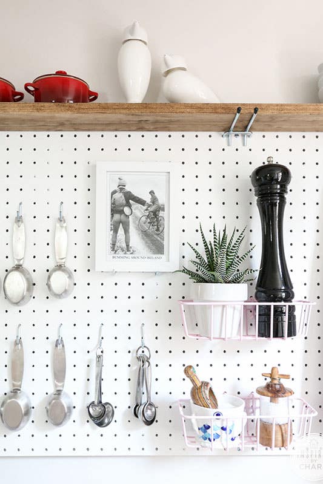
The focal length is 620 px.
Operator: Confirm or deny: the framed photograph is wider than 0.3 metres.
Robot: No
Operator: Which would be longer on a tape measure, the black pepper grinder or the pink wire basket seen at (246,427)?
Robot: The black pepper grinder
